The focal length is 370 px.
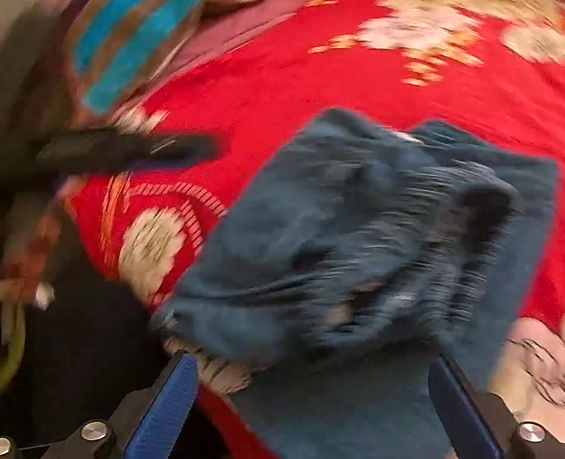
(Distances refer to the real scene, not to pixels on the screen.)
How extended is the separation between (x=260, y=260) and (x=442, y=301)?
0.312 ft

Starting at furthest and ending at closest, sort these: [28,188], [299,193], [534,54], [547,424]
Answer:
[534,54], [299,193], [28,188], [547,424]

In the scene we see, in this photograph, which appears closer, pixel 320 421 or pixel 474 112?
pixel 320 421

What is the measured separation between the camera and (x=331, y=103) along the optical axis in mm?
352

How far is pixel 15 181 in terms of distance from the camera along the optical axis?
5.67 inches

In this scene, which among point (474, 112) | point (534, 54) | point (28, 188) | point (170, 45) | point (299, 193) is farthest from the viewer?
point (170, 45)

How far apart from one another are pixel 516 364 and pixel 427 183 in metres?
0.098

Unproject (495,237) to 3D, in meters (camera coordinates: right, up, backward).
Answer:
(0.103, -0.002, -0.156)

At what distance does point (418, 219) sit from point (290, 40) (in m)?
0.484

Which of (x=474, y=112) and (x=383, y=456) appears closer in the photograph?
(x=383, y=456)

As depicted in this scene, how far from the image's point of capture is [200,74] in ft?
1.815

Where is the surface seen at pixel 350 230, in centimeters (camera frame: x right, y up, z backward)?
(3.4, 0.0, -17.9)

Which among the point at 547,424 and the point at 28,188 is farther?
the point at 28,188

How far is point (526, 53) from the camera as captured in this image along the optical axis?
310 mm

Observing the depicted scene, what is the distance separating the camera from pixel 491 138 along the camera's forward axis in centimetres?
24.6

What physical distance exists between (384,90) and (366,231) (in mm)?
234

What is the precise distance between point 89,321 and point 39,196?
0.449 ft

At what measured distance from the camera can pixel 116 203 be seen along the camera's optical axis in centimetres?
38.3

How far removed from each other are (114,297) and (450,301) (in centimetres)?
26.6

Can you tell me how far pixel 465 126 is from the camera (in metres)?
0.264

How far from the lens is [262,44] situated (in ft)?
1.840

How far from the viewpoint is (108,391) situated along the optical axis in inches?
9.03

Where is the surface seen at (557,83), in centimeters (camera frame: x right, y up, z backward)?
(26.8, 15.6, -26.6)
